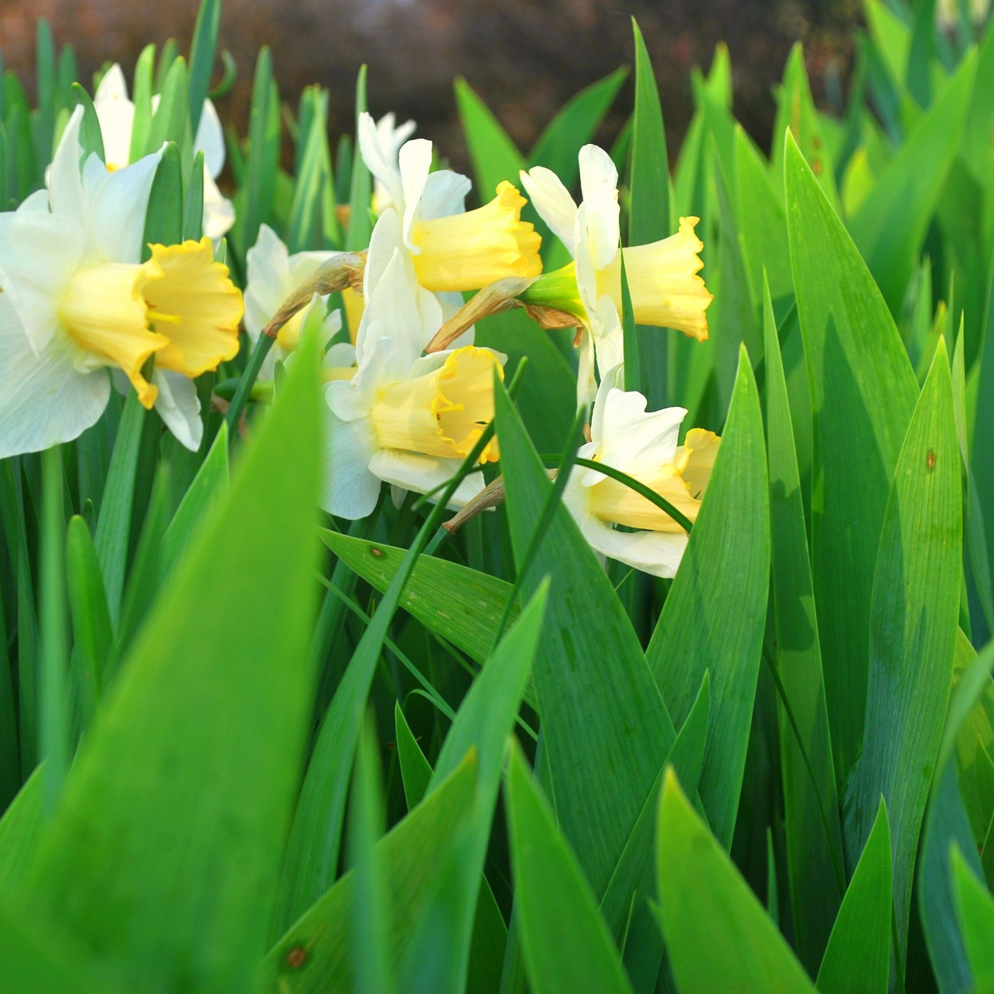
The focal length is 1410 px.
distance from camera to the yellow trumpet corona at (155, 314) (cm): 33
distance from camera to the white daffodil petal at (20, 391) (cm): 32
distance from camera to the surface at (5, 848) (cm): 26
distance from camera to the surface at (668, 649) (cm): 32
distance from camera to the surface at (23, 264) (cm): 32
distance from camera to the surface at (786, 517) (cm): 35
